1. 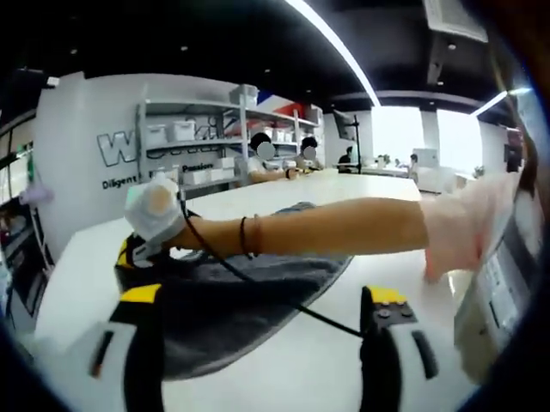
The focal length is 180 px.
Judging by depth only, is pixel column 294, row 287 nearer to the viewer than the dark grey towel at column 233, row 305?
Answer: No.
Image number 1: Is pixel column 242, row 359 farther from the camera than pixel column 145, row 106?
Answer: No.
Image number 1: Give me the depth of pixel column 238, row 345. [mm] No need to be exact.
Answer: 157 mm.
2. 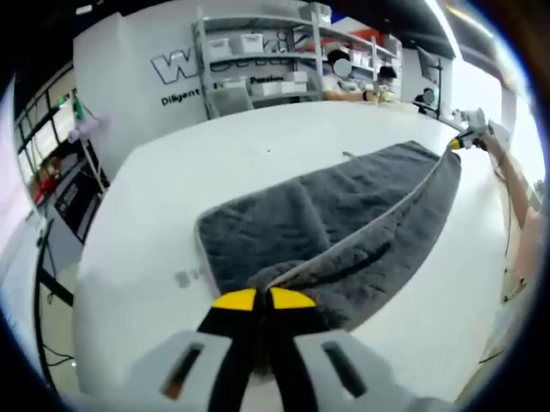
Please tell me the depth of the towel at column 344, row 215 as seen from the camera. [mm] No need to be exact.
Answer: 227 mm.
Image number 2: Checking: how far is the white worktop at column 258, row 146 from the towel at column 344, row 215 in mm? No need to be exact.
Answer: 306 mm.
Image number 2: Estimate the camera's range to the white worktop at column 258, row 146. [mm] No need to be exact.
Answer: 449 mm.
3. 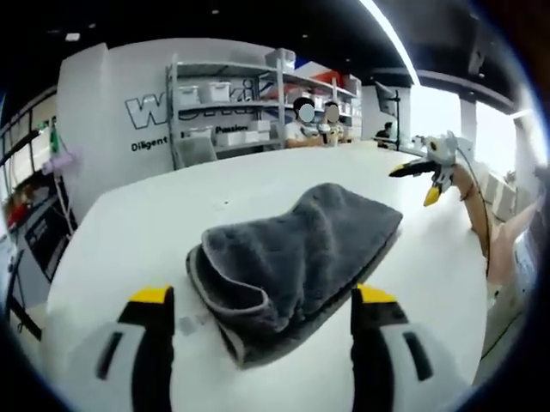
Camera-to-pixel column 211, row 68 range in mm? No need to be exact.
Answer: 1723 mm.
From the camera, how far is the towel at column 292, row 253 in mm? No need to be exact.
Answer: 210 mm.
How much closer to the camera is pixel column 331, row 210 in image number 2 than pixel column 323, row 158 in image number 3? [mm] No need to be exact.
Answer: 668 mm.
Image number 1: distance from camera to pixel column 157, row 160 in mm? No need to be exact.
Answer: 2187 mm.
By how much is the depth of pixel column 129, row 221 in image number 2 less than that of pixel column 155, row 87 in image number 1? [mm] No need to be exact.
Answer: 1645 mm.
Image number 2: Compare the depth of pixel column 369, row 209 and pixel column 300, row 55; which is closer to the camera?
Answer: Pixel column 369, row 209.
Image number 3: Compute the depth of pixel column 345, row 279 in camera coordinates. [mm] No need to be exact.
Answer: 182 mm.
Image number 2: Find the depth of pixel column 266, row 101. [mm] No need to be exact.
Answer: 2362 mm.
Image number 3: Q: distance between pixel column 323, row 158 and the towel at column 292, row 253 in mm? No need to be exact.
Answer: 800 mm.
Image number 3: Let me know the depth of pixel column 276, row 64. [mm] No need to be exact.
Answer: 2241 mm.
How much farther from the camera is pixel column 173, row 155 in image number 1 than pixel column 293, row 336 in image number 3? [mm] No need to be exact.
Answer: 2235 mm.
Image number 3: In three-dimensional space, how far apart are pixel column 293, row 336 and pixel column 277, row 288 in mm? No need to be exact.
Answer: 52 mm.
